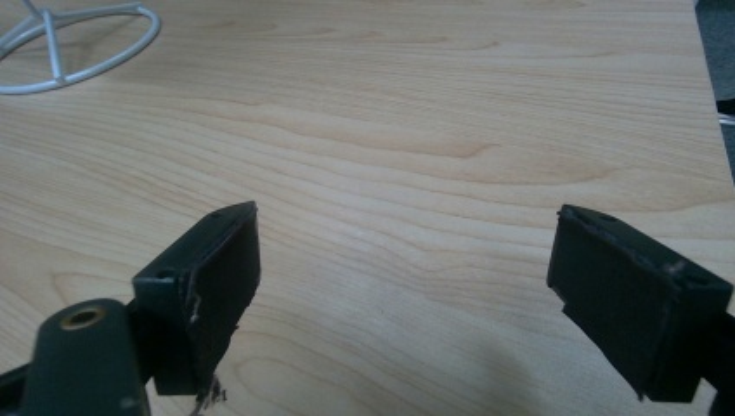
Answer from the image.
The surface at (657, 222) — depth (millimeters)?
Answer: Approximately 139 millimeters.
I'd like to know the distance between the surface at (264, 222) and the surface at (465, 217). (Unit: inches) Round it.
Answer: ~3 inches
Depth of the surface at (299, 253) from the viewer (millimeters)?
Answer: Around 149 millimeters.
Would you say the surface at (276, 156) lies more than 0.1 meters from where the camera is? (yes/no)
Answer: yes
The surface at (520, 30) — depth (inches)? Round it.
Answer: Its depth is about 10 inches.
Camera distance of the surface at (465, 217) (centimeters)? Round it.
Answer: The depth is 15 centimeters.
